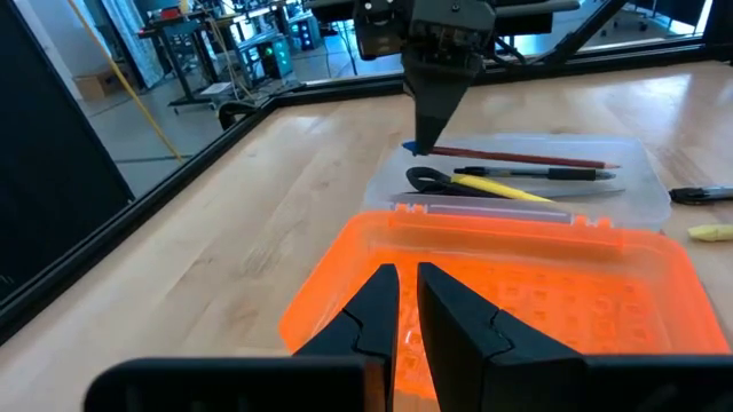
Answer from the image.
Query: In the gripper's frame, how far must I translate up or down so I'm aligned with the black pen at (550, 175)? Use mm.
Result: 33 mm down.
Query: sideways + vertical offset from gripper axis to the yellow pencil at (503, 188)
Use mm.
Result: 102 mm to the right, 34 mm down.
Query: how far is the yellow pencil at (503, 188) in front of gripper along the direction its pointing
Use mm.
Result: 204 mm.
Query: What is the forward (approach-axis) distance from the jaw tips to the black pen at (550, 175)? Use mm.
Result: 242 mm.
